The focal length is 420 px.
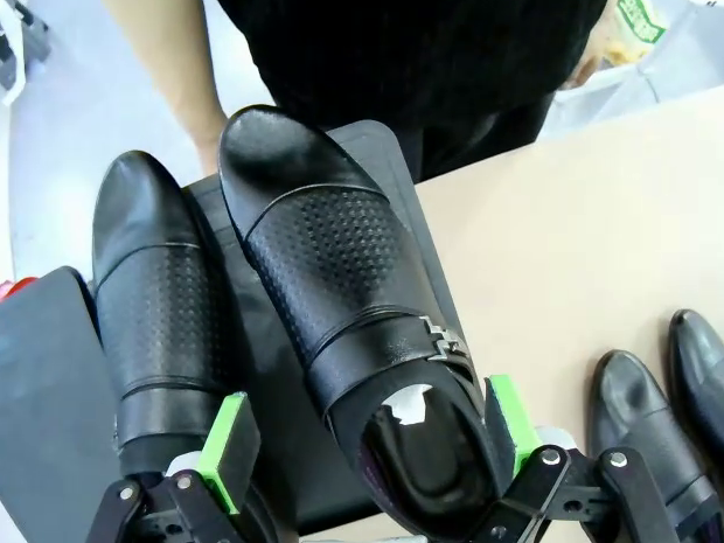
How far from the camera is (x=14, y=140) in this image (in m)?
1.457

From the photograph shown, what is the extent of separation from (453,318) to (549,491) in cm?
18.6

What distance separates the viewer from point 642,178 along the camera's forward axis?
0.367m

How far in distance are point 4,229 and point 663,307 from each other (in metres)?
2.154

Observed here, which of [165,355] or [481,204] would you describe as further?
[481,204]

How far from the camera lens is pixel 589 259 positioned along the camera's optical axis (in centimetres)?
35.5

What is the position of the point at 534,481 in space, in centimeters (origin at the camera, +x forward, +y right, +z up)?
(8.5, 4.0, -4.9)

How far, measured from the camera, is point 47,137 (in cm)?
144.5

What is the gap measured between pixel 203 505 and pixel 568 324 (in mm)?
344

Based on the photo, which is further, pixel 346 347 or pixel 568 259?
pixel 568 259

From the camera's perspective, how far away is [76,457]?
24.8 cm

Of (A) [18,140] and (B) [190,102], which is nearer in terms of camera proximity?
(B) [190,102]

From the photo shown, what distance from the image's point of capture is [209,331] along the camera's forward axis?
0.678ft

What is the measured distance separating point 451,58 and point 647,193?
0.253 meters

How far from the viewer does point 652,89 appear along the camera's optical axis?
1.344m

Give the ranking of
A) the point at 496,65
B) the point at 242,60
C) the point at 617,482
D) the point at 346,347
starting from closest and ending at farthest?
the point at 617,482 → the point at 346,347 → the point at 496,65 → the point at 242,60

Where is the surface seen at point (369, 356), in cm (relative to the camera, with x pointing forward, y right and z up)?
(17.2, 0.3, -3.5)

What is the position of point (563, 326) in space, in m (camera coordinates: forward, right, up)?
(0.346, 0.179, -0.048)

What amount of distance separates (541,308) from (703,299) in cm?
20.3

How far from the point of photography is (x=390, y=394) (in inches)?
6.56

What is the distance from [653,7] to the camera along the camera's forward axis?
0.989 meters

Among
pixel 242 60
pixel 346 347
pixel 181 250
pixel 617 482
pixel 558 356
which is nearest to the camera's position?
pixel 617 482

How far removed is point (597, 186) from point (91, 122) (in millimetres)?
1811
